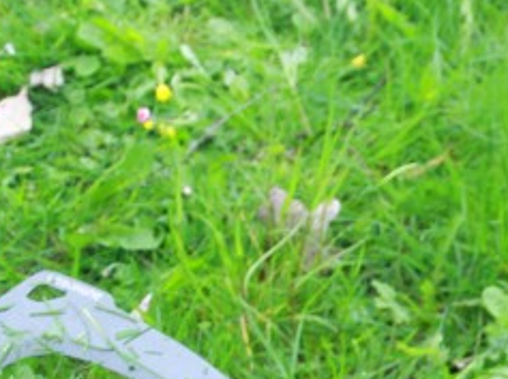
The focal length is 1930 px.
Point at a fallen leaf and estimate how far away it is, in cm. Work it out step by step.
Pixel: (299, 219)
Opposite edges: (266, 195), (335, 253)
Apparent size = √((335 - 266)² + (253 - 195)²) = 90 px
Actual size ≈ 6.0 cm
Depth = focal length · actual size / apparent size = 1930 · 6.0 / 90 = 128.7 cm
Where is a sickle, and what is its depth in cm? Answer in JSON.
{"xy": [86, 341], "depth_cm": 112.6}
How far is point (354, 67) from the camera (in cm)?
140.3
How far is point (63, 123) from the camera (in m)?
1.385
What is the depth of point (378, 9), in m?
1.419
